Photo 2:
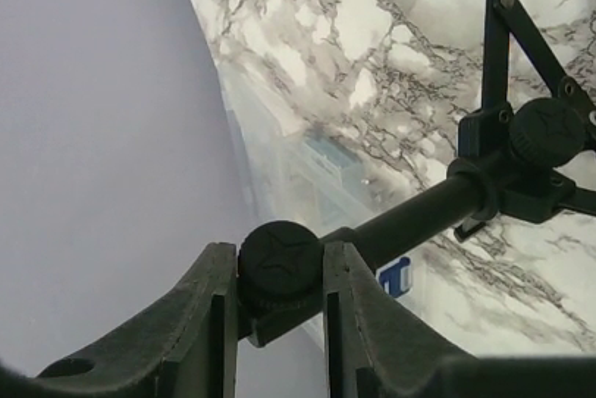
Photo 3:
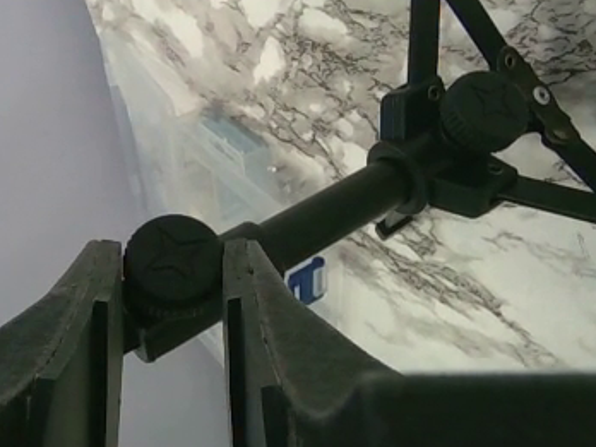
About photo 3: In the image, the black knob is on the right.
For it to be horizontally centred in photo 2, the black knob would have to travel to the left.
